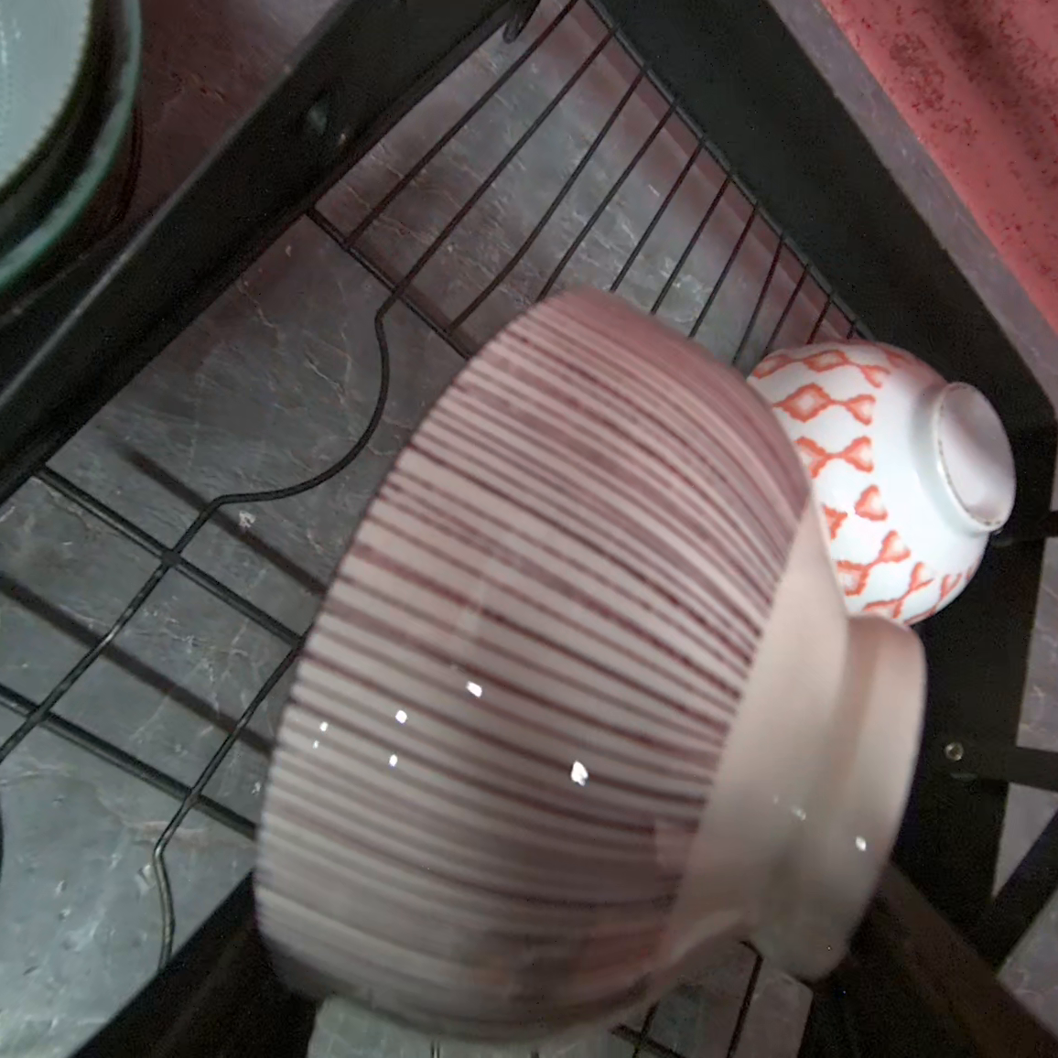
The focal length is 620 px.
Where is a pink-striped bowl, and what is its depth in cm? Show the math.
Pixel: (545, 672)
Endpoints: (325, 599), (905, 796)
Span in pixels = √((905 - 325)² + (796 - 599)²) = 613 px
Real span ≈ 6.5 cm
Distance from the camera = focal length · real span / span in pixels = 620 · 6.5 / 613 = 6.6 cm
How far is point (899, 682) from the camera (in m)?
0.072
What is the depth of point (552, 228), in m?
0.238
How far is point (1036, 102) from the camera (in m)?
0.383
